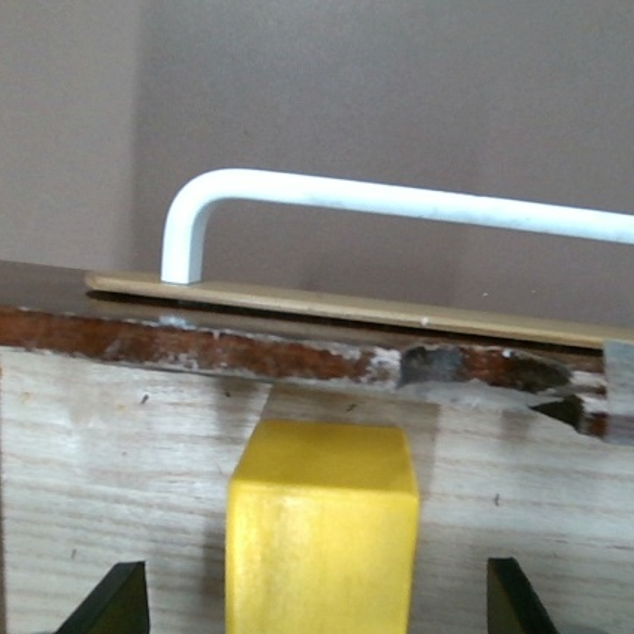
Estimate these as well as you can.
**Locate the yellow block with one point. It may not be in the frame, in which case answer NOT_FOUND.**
(319, 537)

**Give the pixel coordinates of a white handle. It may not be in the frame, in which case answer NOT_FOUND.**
(472, 218)

